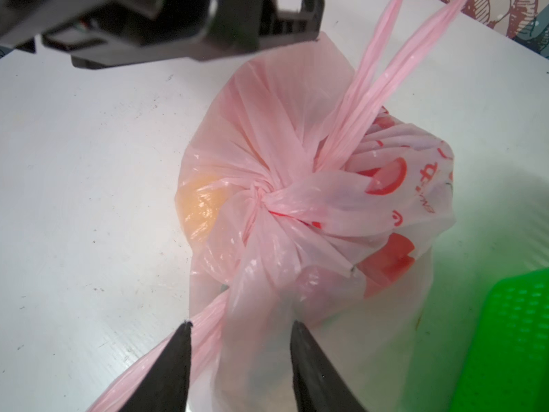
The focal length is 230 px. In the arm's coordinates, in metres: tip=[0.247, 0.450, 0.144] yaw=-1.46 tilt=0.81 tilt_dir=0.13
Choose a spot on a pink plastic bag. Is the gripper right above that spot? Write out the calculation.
Pink plastic bag: pixel (274, 106)
Going straight down, the gripper lands at: (243, 310)
Error right in the image ≈ 0.022 m
Error up in the image ≈ 0.124 m
Image right, in the arm's axes = (cos(yaw), sin(yaw)) = (cos(-1.46), sin(-1.46)) = (0.111, -0.994)
Image up, in the arm's axes = (-sin(yaw), cos(yaw)) = (0.994, 0.111)
Move = error right × image right + error up × image up = 0.022 × (0.111, -0.994) + 0.124 × (0.994, 0.111) = (0.126, -0.008) m
Goal = tip + move = (0.247, 0.450) + (0.126, -0.008) = (0.373, 0.442) m
Distance to move = √(0.126² + (-0.008)²) = 0.126 m
Lined up (within 0.02 m)? 0.126 ≥ 0.02, so no
